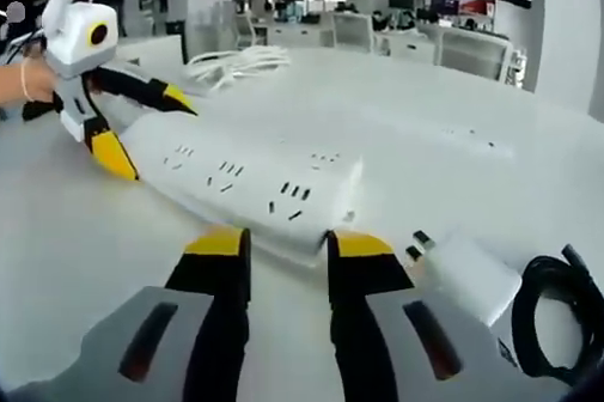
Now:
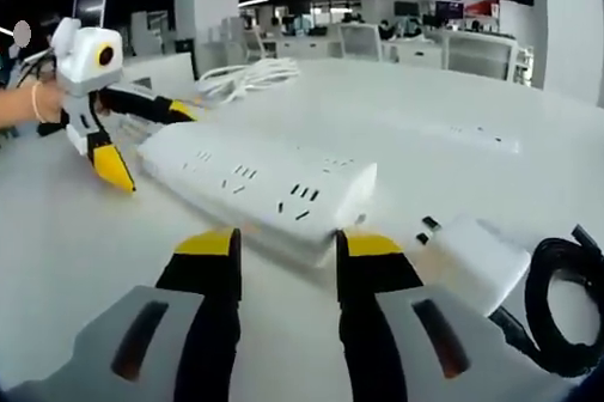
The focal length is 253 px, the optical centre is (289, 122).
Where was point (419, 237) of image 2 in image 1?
[410, 251]
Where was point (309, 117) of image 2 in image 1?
[298, 109]
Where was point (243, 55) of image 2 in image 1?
[233, 40]
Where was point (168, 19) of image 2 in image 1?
[160, 0]
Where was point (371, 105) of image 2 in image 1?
[362, 100]
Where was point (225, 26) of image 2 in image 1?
[217, 10]
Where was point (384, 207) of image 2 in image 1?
[373, 212]
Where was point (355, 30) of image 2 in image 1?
[348, 20]
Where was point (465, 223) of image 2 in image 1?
[459, 241]
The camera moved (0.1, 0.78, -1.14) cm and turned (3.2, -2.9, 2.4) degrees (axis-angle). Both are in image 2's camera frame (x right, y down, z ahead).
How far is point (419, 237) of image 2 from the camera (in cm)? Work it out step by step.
Same point in image 1: (410, 251)
Lens distortion: too large to triangulate
Estimated depth ≈ 13.5 cm
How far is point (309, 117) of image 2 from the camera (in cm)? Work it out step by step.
Same point in image 1: (298, 109)
Lens distortion: small
With the camera's turn undone = (298, 109) rotated by (-3.2, 2.9, -2.4) degrees = (311, 122)
Shift in y = 122 - 117 = 5 px, too small to triangulate
Estimated depth ≈ 35.4 cm
